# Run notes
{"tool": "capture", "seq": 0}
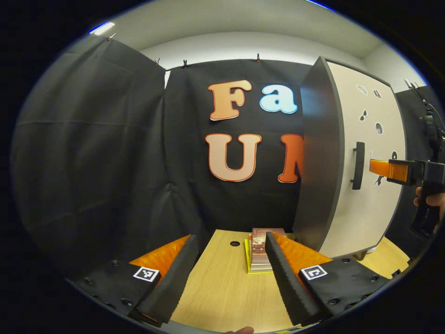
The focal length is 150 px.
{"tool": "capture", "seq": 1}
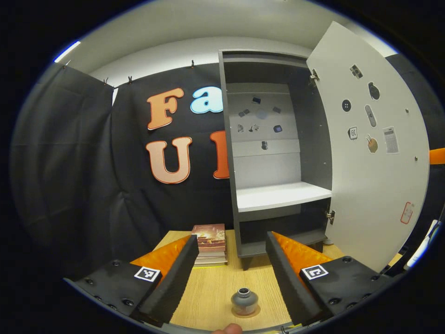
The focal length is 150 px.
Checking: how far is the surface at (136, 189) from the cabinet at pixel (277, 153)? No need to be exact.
I'd say 93 centimeters.
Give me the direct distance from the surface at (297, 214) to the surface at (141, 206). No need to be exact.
About 100 centimeters.
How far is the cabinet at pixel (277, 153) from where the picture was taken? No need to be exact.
It's roughly 69 centimeters from the lens.
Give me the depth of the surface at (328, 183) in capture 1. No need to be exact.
Somewhere near 46 centimeters.
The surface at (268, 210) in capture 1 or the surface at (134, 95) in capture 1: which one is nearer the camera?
The nearer one is the surface at (268, 210) in capture 1.
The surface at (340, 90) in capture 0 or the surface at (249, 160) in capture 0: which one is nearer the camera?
The surface at (340, 90) in capture 0 is closest.
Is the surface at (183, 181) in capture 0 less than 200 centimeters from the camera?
Yes.
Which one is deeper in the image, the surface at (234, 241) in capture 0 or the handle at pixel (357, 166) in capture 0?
The farther one is the surface at (234, 241) in capture 0.
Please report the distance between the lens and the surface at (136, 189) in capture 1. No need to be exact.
It's roughly 92 centimeters from the lens.
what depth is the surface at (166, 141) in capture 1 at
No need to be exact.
Maybe 89 centimeters.
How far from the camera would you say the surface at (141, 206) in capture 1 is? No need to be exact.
92 centimeters or so.
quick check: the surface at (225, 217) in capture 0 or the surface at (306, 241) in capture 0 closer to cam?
The surface at (306, 241) in capture 0 is nearer.
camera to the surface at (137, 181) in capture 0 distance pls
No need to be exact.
It's about 68 centimeters away.
